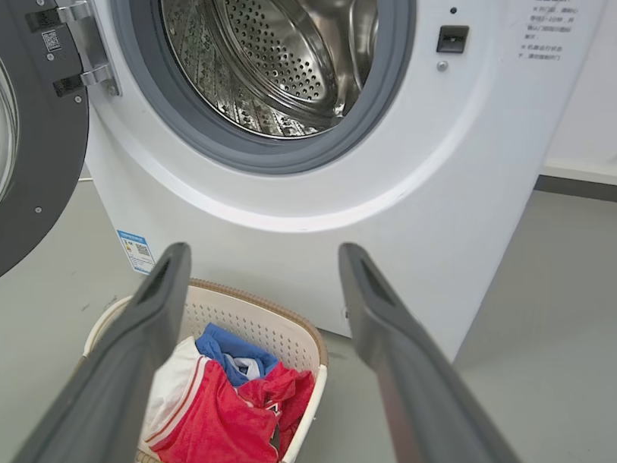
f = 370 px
* **the spot at [190, 224] camera depth (m):** 0.571
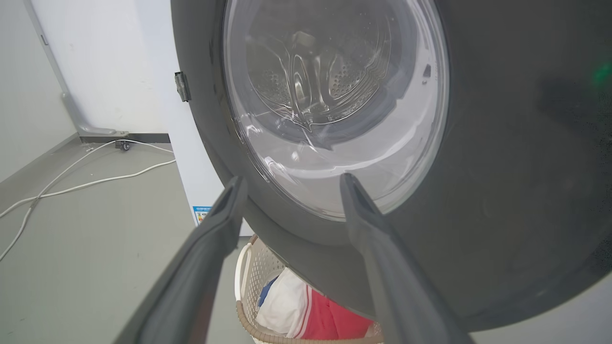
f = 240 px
* **the spot at [68, 109] camera depth (m):** 0.962
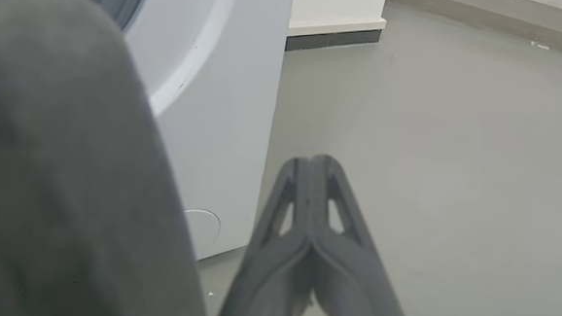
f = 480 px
* **the spot at [258, 124] camera depth (m):** 0.576
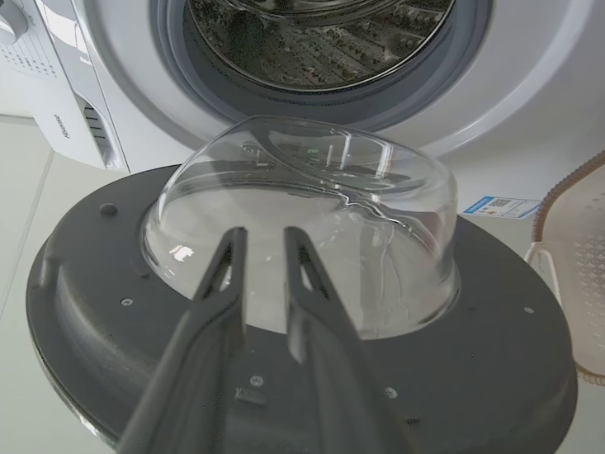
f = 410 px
* **the spot at [462, 62] camera depth (m):** 0.451
